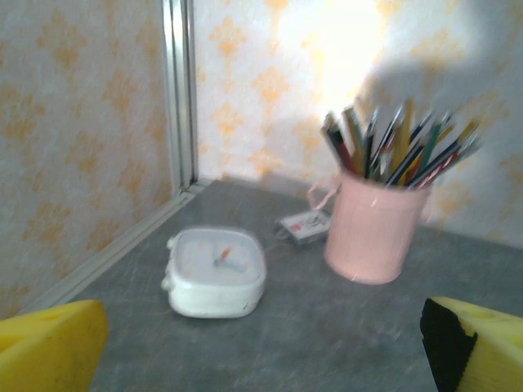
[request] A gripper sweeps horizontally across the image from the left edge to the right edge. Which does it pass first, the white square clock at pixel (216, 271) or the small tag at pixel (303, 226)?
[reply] the white square clock
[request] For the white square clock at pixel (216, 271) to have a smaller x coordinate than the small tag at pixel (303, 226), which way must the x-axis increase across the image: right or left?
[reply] right
